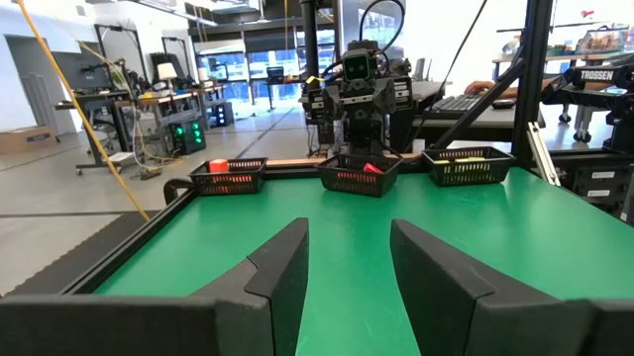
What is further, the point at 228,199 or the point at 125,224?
the point at 125,224

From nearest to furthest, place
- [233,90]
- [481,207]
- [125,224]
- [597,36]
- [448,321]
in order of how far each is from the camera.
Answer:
[448,321] → [481,207] → [125,224] → [597,36] → [233,90]

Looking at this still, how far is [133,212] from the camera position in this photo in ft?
9.130

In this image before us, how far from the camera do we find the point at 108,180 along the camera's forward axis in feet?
12.154

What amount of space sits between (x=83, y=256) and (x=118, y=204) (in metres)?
0.948

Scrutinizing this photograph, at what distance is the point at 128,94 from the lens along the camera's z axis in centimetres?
382.2

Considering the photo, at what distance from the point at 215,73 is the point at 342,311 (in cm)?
559.6

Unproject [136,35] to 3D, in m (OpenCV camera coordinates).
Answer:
(-2.640, -2.105, 4.569)

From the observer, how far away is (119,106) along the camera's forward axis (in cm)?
388.6

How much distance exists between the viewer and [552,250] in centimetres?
40.7

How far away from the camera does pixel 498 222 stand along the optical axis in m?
0.491

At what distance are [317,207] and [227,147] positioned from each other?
4.065 metres

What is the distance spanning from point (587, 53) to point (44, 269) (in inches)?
201.63

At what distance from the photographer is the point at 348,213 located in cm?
56.1

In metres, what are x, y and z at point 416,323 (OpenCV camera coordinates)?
(0.026, 0.038, 0.085)

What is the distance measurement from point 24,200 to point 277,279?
4.428 meters

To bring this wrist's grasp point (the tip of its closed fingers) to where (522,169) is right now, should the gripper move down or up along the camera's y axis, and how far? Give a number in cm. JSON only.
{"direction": "up", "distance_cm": 4.5}

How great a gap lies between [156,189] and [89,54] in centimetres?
198.1

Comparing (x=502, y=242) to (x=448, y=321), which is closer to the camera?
(x=448, y=321)

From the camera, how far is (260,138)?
15.744 ft

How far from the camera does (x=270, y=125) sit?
541.9cm

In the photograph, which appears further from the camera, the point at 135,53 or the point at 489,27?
the point at 135,53

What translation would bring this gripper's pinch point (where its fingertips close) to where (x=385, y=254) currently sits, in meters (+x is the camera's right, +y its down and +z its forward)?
(0.079, 0.080, 0.322)

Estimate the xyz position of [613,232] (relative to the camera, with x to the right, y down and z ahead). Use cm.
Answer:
(40.3, 7.1, 43.5)

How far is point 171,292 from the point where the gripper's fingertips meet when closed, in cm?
35.5

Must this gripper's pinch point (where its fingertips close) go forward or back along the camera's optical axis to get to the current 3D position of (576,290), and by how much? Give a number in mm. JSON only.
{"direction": "forward", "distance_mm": 227}

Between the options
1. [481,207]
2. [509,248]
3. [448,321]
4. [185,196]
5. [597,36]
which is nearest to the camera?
[448,321]
